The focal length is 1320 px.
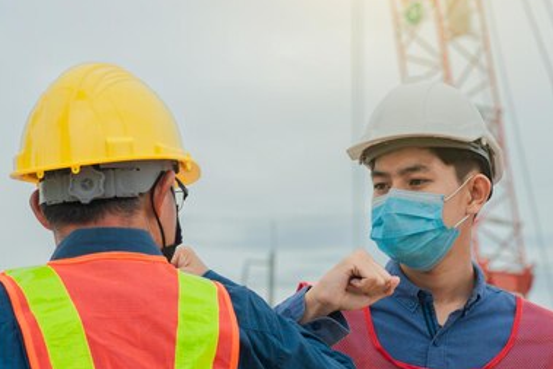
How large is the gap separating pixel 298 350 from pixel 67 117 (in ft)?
2.46

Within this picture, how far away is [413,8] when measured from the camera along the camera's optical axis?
3340cm

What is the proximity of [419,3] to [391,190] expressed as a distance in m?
29.9

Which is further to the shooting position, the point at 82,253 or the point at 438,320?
the point at 438,320

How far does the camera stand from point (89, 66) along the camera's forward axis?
3.16 m

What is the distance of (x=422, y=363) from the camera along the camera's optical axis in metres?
3.81

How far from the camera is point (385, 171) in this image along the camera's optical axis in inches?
157

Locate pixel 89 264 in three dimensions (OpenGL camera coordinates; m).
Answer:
(-0.40, -0.17, -2.81)

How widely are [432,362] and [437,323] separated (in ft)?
0.44

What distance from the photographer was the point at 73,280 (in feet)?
9.00

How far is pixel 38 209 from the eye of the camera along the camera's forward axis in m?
3.07

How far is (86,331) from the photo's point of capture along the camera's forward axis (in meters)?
2.66

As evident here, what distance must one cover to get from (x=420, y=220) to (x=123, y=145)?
118cm

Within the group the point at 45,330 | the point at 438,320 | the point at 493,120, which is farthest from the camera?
the point at 493,120

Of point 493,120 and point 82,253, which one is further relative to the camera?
point 493,120

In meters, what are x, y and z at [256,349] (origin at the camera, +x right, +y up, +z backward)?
(-0.04, -0.36, -2.88)

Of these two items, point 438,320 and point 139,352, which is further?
point 438,320

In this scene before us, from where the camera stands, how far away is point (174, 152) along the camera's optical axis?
3.08 m

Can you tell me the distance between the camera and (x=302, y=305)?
3.44 metres

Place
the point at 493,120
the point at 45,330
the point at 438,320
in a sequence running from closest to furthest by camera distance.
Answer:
the point at 45,330
the point at 438,320
the point at 493,120

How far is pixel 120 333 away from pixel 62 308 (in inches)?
5.1

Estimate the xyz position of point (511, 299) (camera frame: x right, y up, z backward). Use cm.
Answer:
(71, -35, -401)

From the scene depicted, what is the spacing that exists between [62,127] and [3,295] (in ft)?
1.55
